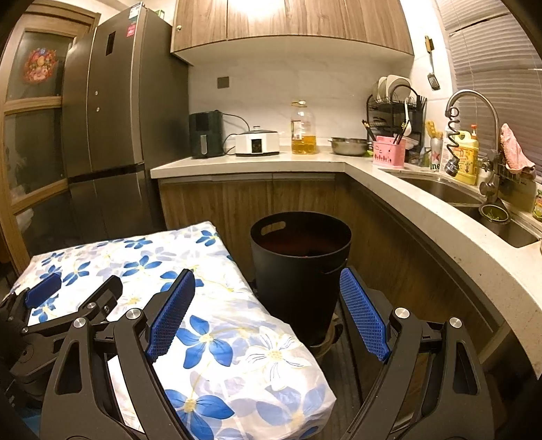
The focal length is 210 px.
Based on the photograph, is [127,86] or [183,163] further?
[183,163]

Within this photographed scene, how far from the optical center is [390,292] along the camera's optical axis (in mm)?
498

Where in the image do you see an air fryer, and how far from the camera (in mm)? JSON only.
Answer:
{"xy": [206, 135], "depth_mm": 1167}

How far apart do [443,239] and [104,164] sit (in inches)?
52.02

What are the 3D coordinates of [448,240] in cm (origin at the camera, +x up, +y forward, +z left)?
(-3.5, 24.9, -28.4)

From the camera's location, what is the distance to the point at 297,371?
0.749ft

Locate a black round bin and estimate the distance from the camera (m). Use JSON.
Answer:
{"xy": [302, 272], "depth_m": 0.363}

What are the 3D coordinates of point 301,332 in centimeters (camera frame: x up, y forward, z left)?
(-26.5, 44.5, -7.3)

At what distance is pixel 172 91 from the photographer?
41.53 inches

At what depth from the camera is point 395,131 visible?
97.9cm

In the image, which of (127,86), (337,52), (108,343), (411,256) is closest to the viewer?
(108,343)

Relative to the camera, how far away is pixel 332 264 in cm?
37.3

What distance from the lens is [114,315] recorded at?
0.277 metres

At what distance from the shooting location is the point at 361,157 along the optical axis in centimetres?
113.4

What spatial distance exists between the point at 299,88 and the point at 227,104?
51.6 cm

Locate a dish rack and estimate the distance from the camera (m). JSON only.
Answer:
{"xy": [395, 109], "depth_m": 1.006}

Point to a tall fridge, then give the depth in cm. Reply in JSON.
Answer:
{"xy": [121, 133], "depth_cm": 76.6}

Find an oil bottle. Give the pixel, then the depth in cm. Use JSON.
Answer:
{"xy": [303, 130], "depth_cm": 117.0}

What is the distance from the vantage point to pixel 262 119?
1349mm

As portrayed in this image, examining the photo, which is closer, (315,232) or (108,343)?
(108,343)

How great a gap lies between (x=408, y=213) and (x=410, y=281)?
161 mm

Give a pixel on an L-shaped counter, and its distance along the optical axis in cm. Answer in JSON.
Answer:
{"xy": [256, 163], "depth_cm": 92.6}

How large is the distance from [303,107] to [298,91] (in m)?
0.255
